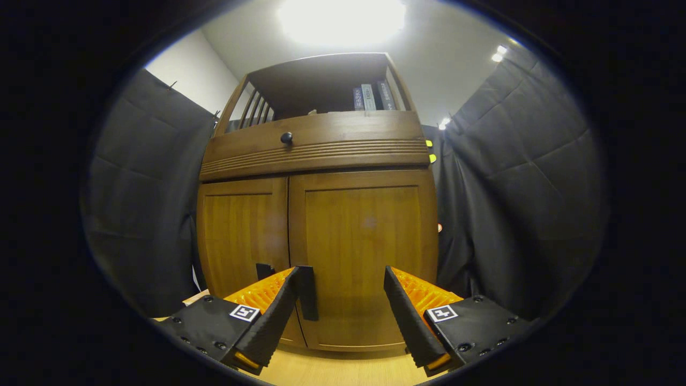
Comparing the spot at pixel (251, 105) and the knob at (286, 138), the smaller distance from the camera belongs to the knob at (286, 138).
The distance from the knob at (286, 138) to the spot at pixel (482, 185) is 1038 millimetres.
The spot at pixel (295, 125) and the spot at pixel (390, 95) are 385 millimetres apart.
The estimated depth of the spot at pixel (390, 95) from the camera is 494 millimetres.
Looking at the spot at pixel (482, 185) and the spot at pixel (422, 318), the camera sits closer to the spot at pixel (422, 318).
